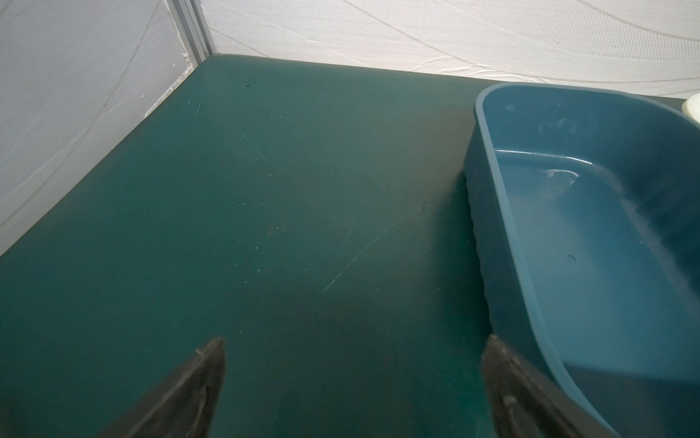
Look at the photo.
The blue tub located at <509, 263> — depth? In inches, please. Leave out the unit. 5.1
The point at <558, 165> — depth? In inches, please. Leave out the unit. 9.8
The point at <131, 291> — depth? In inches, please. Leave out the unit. 7.3
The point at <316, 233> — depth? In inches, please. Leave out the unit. 8.3
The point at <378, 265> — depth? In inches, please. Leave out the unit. 7.7
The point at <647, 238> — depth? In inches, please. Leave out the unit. 8.0
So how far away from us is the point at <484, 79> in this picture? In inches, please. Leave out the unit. 14.1
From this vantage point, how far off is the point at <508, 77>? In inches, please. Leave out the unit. 14.6
